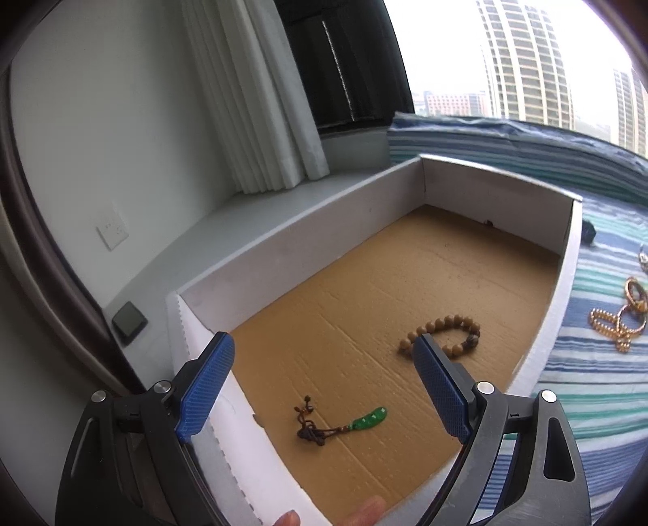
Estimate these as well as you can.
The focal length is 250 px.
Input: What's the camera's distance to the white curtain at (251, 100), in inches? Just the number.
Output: 22.3
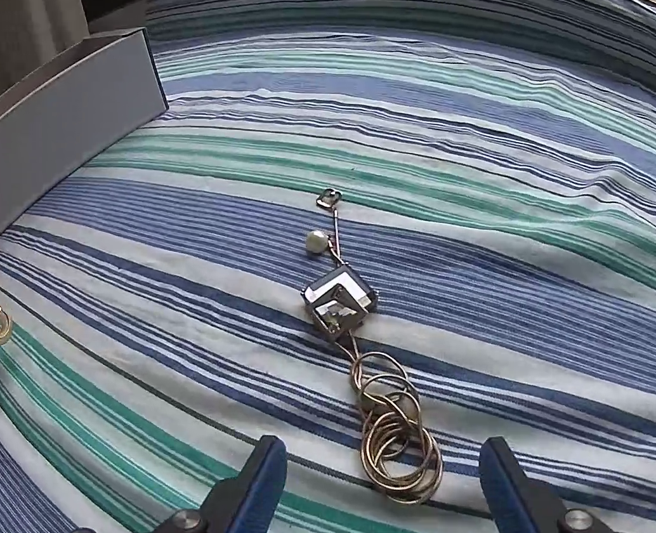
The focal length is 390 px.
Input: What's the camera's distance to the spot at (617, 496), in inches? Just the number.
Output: 3.8
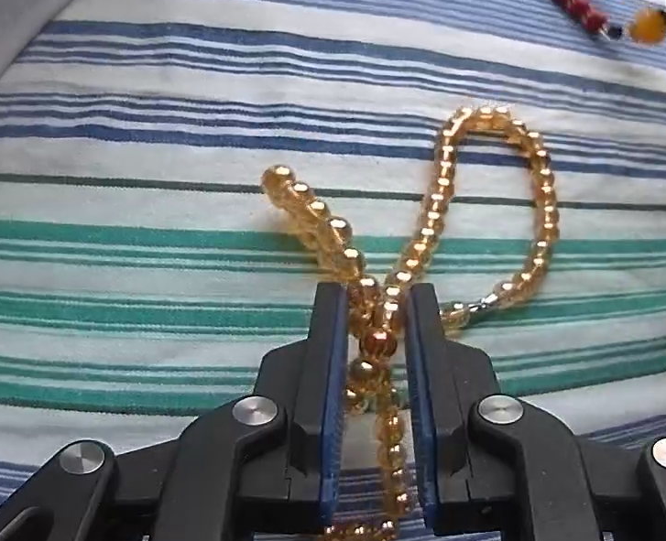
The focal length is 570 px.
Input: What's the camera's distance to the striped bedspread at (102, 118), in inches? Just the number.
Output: 5.8
